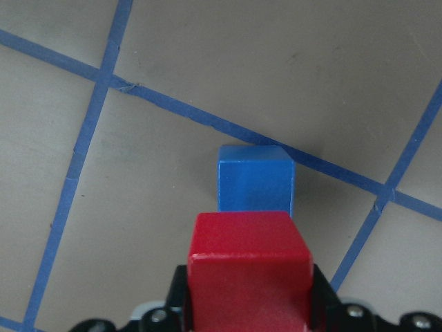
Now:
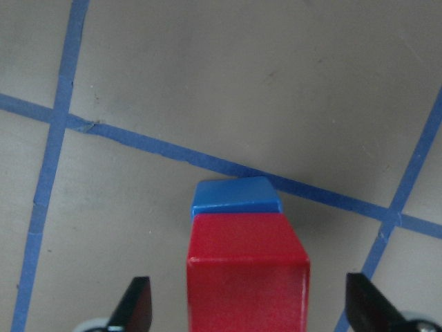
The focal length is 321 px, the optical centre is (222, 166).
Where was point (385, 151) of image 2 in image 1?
[387, 133]
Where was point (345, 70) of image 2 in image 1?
[359, 57]
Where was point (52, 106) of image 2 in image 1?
[99, 67]
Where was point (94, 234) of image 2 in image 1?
[124, 184]
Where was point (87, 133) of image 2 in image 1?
[127, 94]
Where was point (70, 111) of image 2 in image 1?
[114, 72]
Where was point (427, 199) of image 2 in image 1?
[419, 179]
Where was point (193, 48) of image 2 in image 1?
[228, 26]
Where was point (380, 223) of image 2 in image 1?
[375, 197]
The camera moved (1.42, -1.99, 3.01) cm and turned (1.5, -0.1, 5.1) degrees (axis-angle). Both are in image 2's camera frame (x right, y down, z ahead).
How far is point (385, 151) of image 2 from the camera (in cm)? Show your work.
Same point in image 1: (387, 133)
Lens distortion: small
With the camera's turn undone = (387, 133) rotated by (-1.5, 0.1, -5.1) degrees = (384, 127)
Shift in y = 127 - 151 = -24 px
Pixels from centre = 127 - 166 = -39 px
Depth = (focal length * move down - pixels from centre * move ahead) / shift = (321 * (-1.99) - (-39) * 3.01) / (-24) = (-638.79 - (-117.39)) / (-24) = -521.4 / (-24) = 21.7 cm
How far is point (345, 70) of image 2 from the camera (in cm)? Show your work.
Same point in image 1: (359, 57)
Lens distortion: small
With the camera's turn undone = (359, 57) rotated by (-1.5, 0.1, -5.1) degrees = (349, 55)
Shift in y = 55 - 70 = -15 px
Pixels from centre = 55 - 166 = -111 px
Depth = (focal length * move down - pixels from centre * move ahead) / shift = (321 * (-1.99) - (-111) * 3.01) / (-15) = (-638.79 - (-334.11)) / (-15) = -304.68 / (-15) = 20.3 cm
